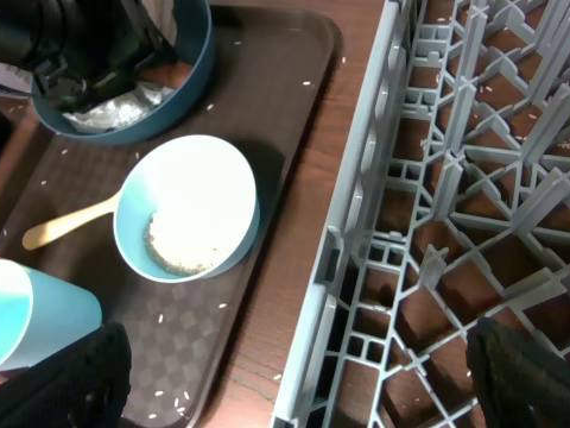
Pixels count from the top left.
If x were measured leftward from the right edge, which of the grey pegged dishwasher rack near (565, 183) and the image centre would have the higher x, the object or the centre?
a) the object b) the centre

b)

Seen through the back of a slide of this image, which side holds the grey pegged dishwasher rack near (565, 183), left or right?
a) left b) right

a)

